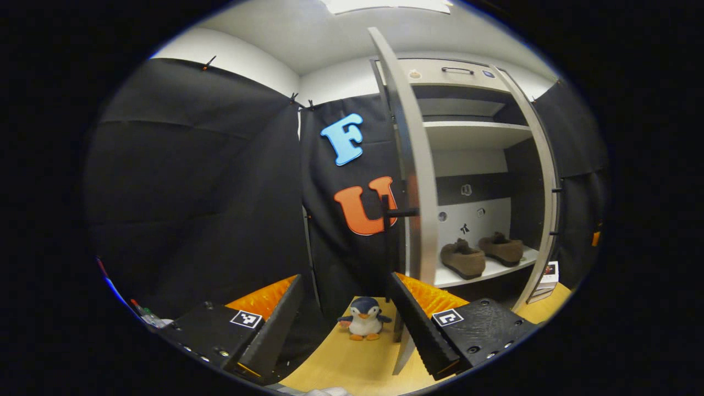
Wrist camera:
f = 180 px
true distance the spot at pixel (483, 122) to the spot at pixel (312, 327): 56 in.
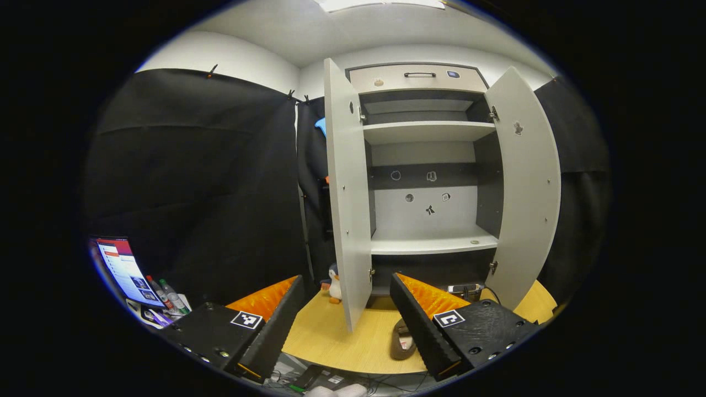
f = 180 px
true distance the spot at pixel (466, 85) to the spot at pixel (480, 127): 8 in.
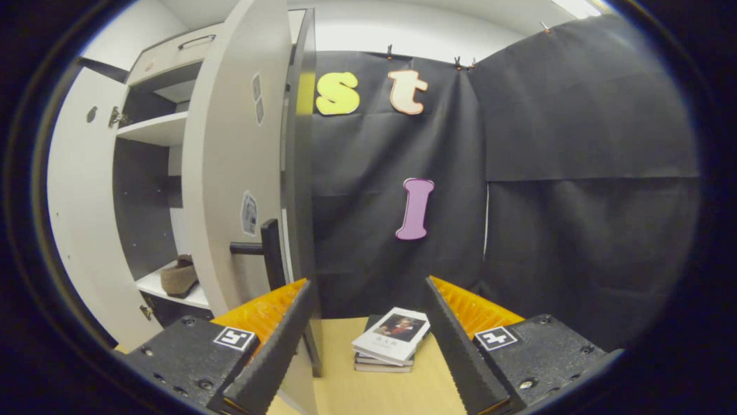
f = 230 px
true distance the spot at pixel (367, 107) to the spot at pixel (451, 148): 17 in.
